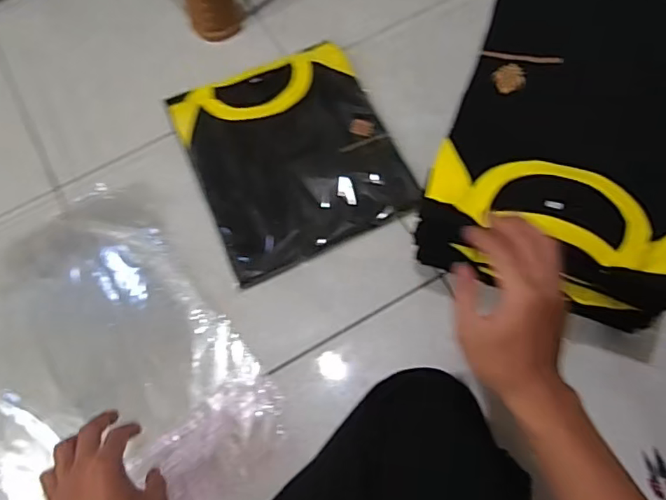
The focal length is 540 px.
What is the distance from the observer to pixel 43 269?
0.732 meters

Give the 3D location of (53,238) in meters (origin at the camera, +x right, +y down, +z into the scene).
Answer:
(-0.386, -0.015, 0.746)

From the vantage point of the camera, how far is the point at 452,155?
579 millimetres

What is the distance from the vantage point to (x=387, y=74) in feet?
2.651

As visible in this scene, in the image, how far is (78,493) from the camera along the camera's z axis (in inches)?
17.45

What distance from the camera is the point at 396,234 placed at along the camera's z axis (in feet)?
2.349

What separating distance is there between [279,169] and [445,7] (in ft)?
1.286

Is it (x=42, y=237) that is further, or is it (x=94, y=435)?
(x=42, y=237)

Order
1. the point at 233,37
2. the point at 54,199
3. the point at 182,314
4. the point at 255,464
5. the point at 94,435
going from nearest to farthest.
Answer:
the point at 94,435 < the point at 255,464 < the point at 182,314 < the point at 54,199 < the point at 233,37

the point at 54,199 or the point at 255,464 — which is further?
the point at 54,199

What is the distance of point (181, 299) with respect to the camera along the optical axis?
698mm

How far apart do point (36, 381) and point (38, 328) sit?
68 mm

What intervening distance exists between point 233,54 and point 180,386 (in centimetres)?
51.4

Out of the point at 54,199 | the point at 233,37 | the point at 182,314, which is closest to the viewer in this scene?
the point at 182,314

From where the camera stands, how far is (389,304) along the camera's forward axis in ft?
2.223

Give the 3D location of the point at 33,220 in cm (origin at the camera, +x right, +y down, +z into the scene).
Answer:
(-42.0, -4.0, 76.0)

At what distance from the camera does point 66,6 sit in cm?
92.4

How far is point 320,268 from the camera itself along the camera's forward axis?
709mm

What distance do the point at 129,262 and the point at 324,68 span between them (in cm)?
39.9

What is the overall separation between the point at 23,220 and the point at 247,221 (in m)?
0.322

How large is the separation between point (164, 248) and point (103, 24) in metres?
0.437

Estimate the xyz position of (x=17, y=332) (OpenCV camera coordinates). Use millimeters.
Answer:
(-409, 107, 697)

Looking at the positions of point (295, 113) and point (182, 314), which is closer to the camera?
point (182, 314)
